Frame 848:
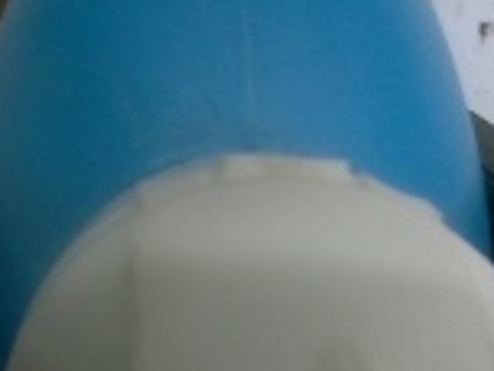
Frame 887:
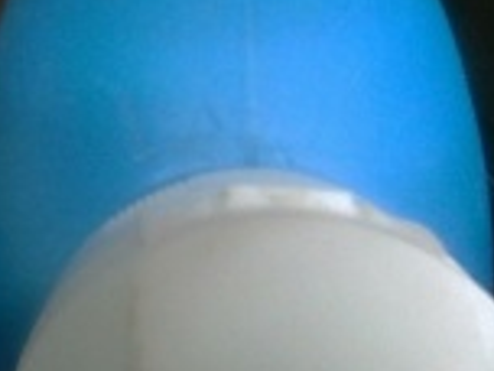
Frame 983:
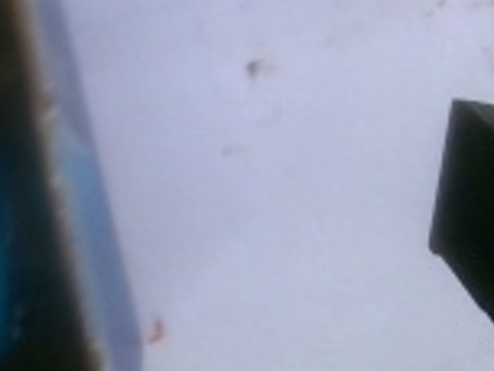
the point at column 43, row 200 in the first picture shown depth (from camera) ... 0.07 m
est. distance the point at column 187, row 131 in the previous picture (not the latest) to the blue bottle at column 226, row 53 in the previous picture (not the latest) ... 0.01 m
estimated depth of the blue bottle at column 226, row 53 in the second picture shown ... 0.07 m
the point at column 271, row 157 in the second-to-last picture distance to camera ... 0.07 m
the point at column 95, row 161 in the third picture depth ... 0.34 m
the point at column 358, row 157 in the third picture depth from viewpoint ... 0.36 m
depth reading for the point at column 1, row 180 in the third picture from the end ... 0.07 m
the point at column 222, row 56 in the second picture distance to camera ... 0.07 m
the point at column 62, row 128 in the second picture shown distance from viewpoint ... 0.07 m
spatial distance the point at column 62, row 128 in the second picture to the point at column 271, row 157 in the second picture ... 0.02 m
